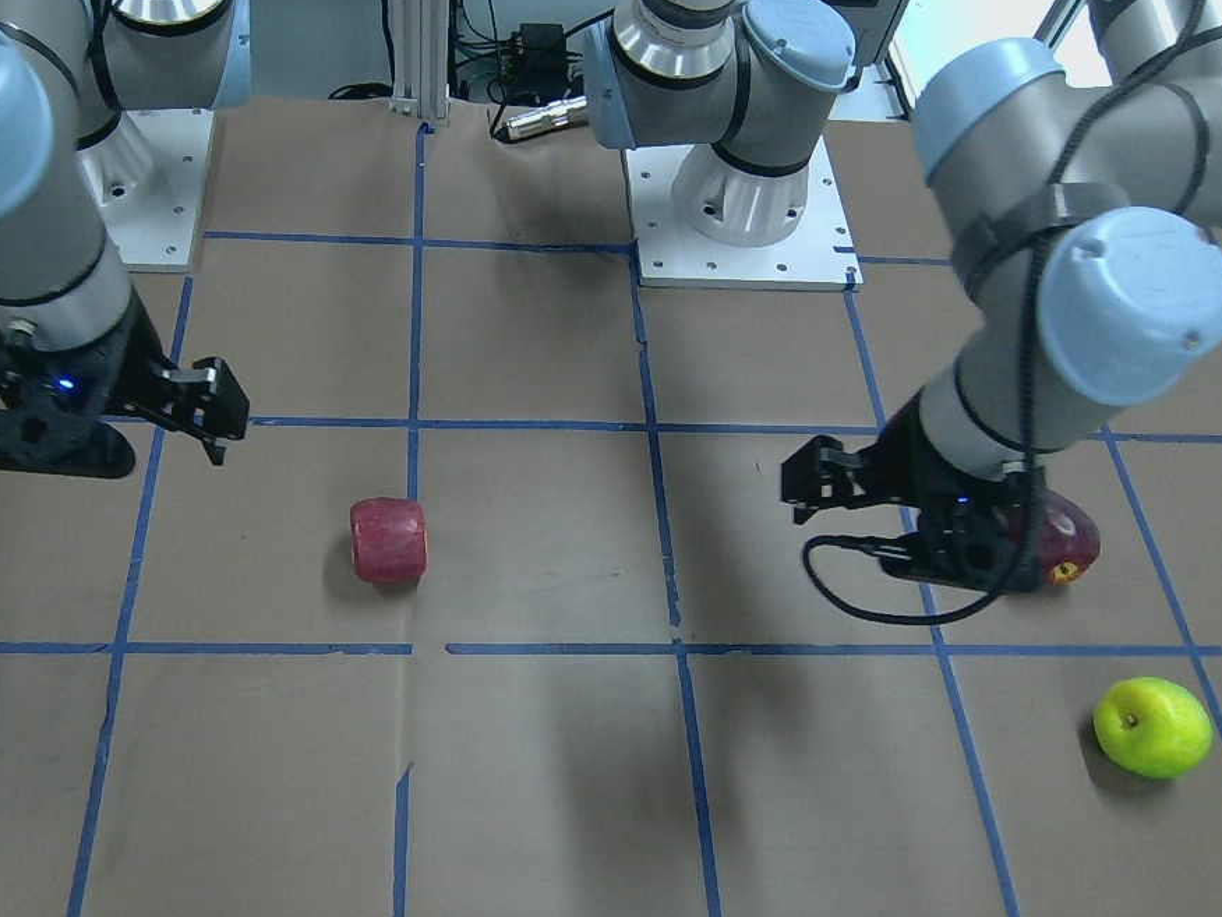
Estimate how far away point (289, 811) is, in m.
0.778
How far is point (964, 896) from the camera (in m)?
0.768
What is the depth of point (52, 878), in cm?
74.6
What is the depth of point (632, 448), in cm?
96.4
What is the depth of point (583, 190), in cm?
114.4
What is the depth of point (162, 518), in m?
0.911
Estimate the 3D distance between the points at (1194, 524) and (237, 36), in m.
1.037
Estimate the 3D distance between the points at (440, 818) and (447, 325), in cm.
50.9
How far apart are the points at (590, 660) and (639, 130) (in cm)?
51.3
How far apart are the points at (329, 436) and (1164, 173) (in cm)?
69.2
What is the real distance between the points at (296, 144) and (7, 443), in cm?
76.1
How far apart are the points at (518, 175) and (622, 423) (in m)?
0.359
